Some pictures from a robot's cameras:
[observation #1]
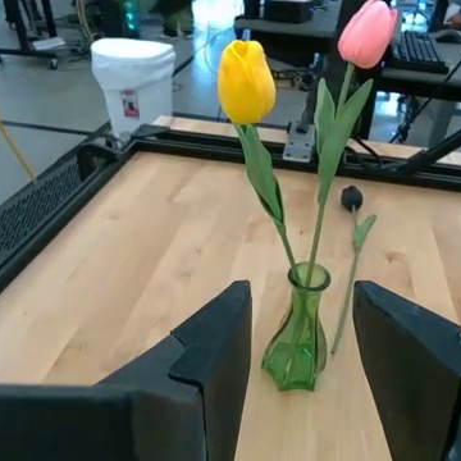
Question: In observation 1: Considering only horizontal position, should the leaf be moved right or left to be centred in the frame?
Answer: Left.

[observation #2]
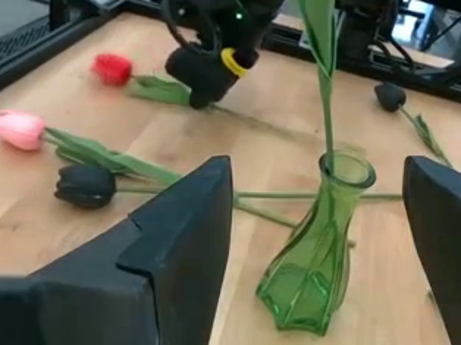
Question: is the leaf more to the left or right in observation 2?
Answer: Left.

